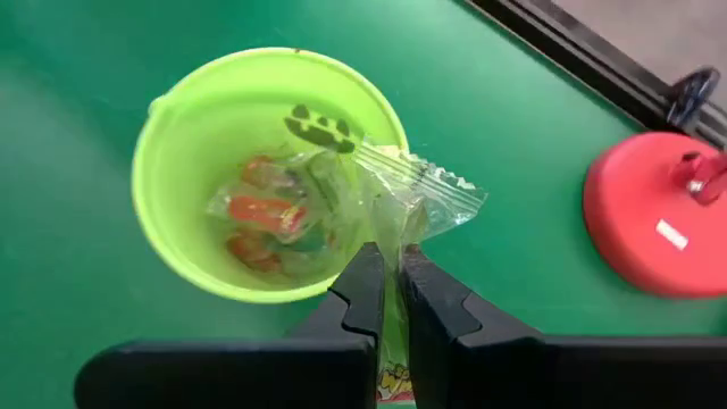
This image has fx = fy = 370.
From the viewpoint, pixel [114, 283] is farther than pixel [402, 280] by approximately 19.5cm.
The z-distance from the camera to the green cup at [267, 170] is 28.7cm.
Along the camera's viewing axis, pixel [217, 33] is 35.5cm out.
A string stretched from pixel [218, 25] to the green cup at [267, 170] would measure 17.7cm.
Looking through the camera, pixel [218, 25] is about 35.8cm away.
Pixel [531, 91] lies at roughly 36.4cm from the camera.
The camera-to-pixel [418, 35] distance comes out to 37.3cm.
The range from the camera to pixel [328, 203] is 26.2cm.
